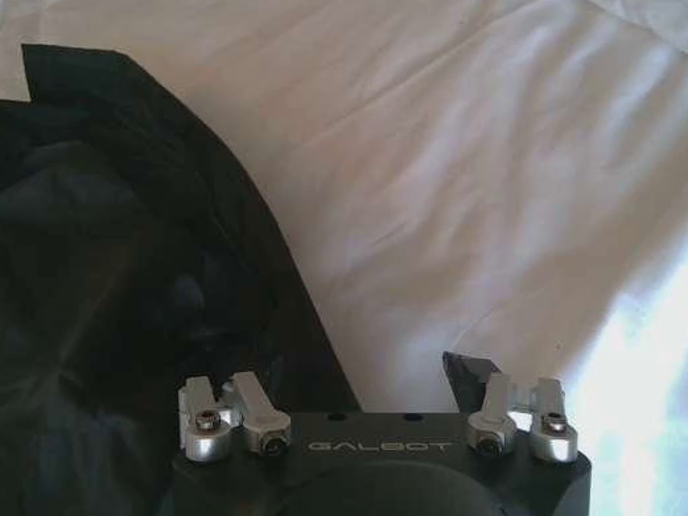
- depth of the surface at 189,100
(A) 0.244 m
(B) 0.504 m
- (B)
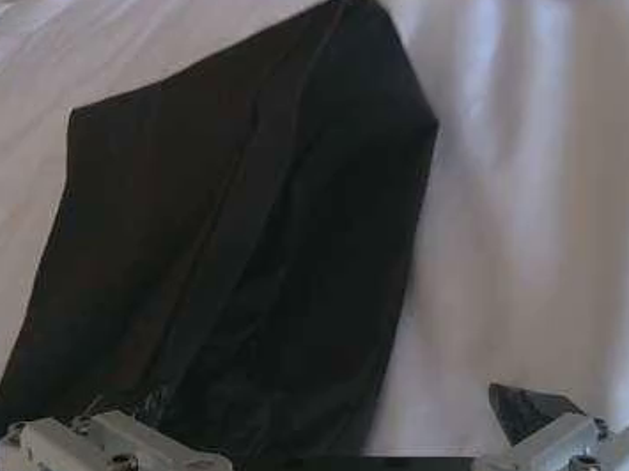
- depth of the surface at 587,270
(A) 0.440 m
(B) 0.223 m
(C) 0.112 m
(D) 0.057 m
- (B)
